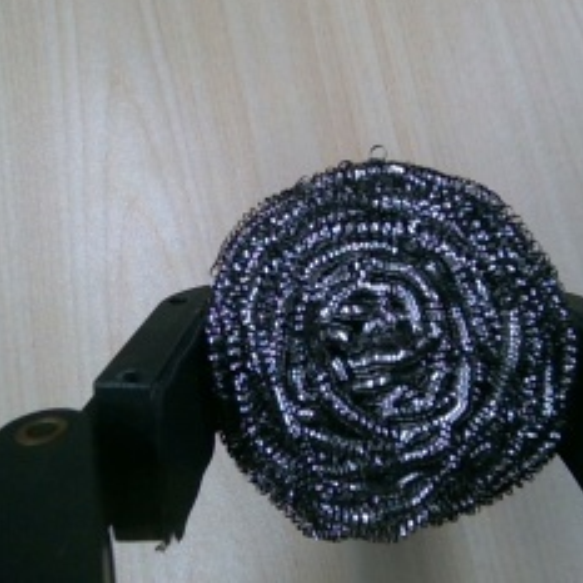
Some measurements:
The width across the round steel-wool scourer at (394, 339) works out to 5.2 centimeters.
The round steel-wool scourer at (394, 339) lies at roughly 7.6 centimeters from the camera.
